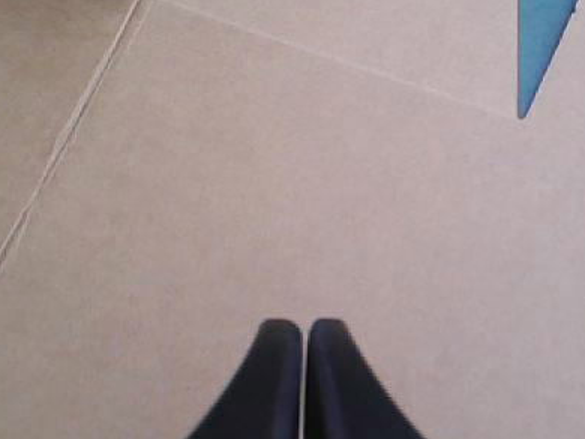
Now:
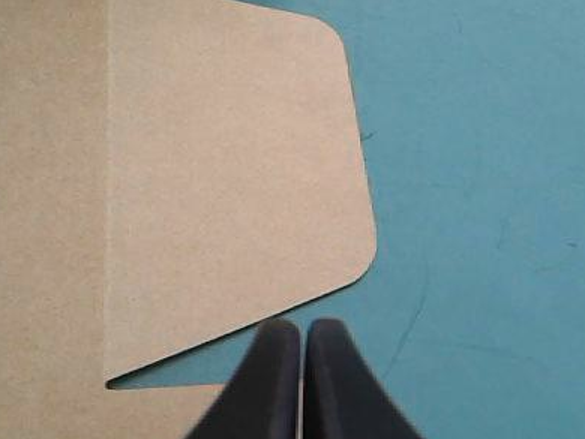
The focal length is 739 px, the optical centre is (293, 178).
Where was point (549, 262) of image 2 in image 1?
out of view
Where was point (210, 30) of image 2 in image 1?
hidden
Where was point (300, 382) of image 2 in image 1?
on the gripper
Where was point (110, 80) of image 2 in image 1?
out of view
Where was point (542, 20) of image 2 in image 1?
out of view
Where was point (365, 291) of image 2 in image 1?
out of view
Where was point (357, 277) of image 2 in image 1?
out of view
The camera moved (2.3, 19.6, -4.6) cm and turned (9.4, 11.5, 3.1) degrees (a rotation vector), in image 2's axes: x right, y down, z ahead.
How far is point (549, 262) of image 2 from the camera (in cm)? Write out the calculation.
In image 1: out of view, so can't triangulate
Depth ≈ 27.7 cm
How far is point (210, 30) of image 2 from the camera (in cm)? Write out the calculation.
In image 1: hidden, so can't triangulate
Depth ≈ 31.4 cm
